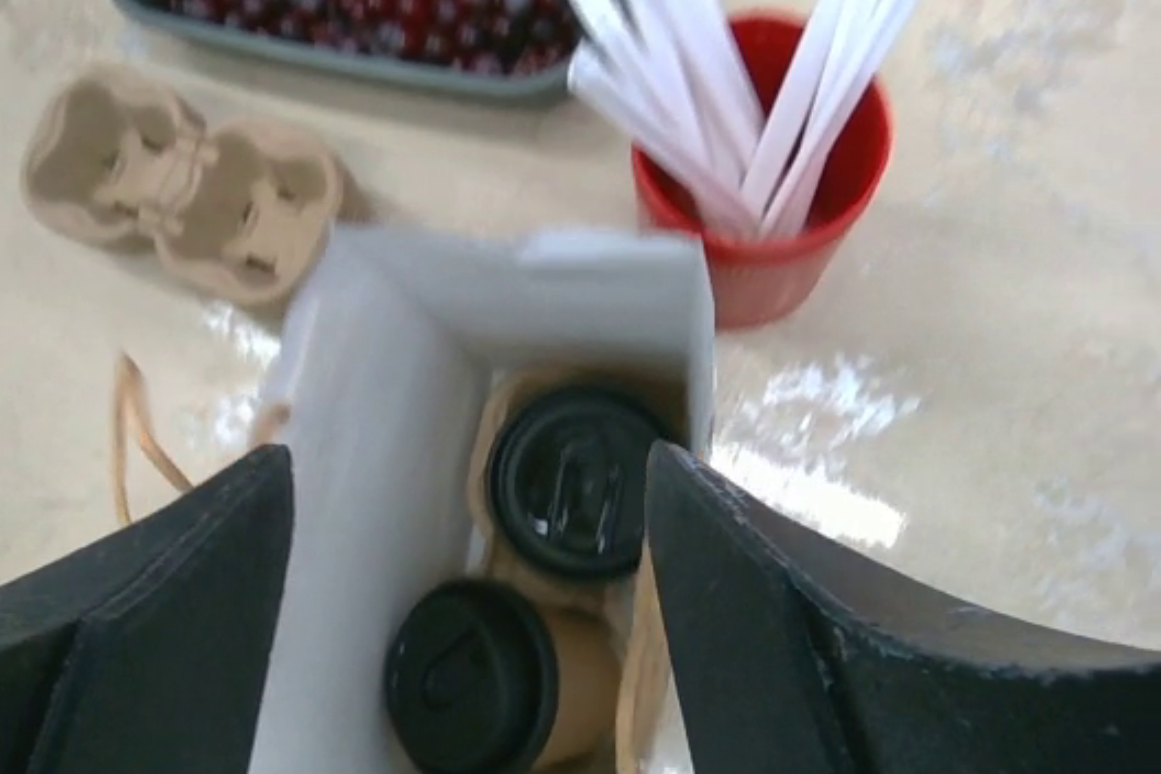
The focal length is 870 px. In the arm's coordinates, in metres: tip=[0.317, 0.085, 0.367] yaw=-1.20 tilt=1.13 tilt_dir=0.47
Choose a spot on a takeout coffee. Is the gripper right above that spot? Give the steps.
Takeout coffee: pixel (498, 684)
Spot straight below the gripper: (582, 526)
Offset right in the image ≈ -0.037 m
Offset up in the image ≈ -0.064 m
Image right, in the arm's axes = (cos(yaw), sin(yaw)) = (cos(-1.20), sin(-1.20)) = (0.362, -0.932)
Image up, in the arm's axes = (-sin(yaw), cos(yaw)) = (0.932, 0.362)
Move = offset right · image right + offset up · image up = -0.037 · (0.362, -0.932) + (-0.064) · (0.932, 0.362) = (-0.073, 0.011) m
Target = tip + move = (0.317, 0.085) + (-0.073, 0.011) = (0.244, 0.096) m
Length of the move = √((-0.073)² + 0.011²) = 0.074 m
Lined up (within 0.02 m)? 0.074 ≥ 0.02, so no
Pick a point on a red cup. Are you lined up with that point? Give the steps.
Red cup: pixel (761, 278)
Spot straight below the gripper: (582, 526)
Offset right in the image ≈ 0.082 m
Offset up in the image ≈ 0.112 m
Image right, in the arm's axes = (cos(yaw), sin(yaw)) = (cos(-1.20), sin(-1.20)) = (0.362, -0.932)
Image up, in the arm's axes = (-sin(yaw), cos(yaw)) = (0.932, 0.362)
Move = offset right · image right + offset up · image up = 0.082 · (0.362, -0.932) + 0.112 · (0.932, 0.362) = (0.134, -0.036) m
Target = tip + move = (0.317, 0.085) + (0.134, -0.036) = (0.451, 0.049) m
Length of the move = √(0.134² + (-0.036)²) = 0.139 m
Lined up (within 0.02 m)? 0.139 ≥ 0.02, so no
